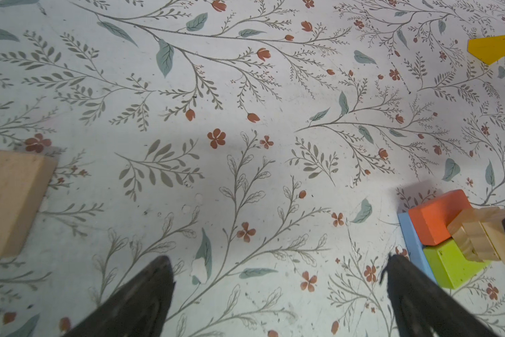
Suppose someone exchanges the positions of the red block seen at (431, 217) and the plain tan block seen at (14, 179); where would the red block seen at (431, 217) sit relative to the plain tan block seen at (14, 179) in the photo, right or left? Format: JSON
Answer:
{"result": "left"}
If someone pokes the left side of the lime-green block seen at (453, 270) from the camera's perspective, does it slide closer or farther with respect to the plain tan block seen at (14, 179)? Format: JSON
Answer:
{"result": "farther"}
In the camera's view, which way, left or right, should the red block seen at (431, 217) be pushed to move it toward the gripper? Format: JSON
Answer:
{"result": "left"}
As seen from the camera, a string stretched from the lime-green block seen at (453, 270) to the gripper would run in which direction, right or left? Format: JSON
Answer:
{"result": "left"}
